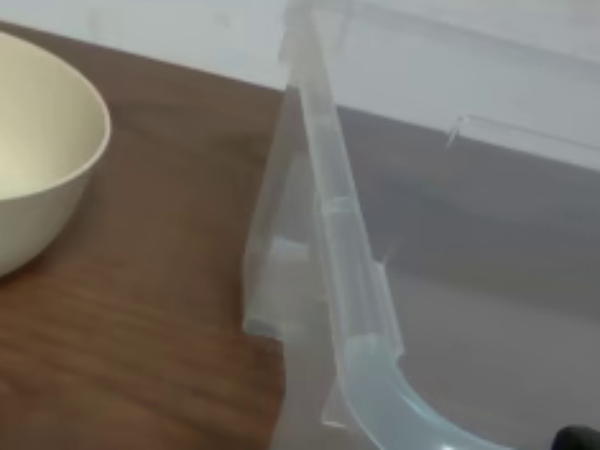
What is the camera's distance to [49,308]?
0.35 meters

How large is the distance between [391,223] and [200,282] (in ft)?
0.36

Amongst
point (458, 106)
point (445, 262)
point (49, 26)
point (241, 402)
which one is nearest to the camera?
point (241, 402)

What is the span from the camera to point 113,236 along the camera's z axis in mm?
409

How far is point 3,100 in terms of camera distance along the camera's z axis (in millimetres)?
407

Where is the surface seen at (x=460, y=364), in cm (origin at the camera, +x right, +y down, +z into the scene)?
(7.2, 6.5, 41.4)

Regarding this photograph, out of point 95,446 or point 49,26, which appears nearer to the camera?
point 95,446

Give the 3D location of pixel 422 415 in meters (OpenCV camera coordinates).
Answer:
(0.023, 0.038, 0.175)

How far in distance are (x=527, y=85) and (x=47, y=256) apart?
238 millimetres

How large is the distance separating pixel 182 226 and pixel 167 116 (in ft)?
0.40

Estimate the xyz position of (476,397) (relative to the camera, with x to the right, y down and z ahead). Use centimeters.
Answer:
(7.5, 7.7, 39.8)

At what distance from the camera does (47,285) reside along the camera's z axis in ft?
1.19

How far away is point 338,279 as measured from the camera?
206 mm

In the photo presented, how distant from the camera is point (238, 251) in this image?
436 millimetres

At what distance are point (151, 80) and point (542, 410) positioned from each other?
0.32m

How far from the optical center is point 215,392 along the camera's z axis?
347 mm

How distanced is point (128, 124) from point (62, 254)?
0.15 meters

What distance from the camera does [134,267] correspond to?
394 millimetres

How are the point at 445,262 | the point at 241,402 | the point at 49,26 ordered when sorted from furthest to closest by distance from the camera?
the point at 49,26 > the point at 445,262 > the point at 241,402

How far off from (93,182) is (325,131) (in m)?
0.21

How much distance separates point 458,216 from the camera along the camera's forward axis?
449 mm

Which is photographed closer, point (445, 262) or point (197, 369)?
point (197, 369)

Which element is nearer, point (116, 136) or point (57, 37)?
point (116, 136)
